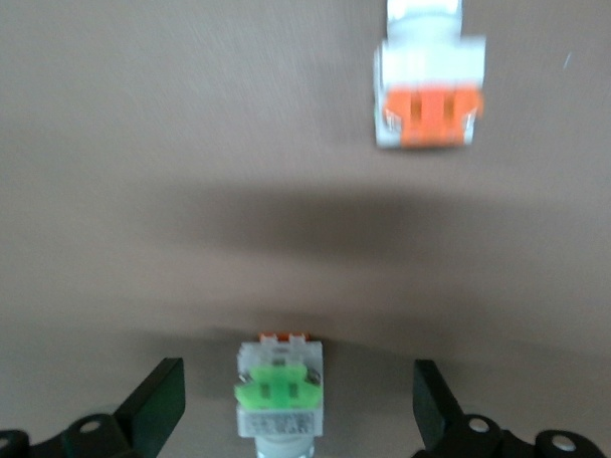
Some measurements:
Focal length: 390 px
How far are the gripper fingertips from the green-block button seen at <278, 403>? 1.8 centimeters
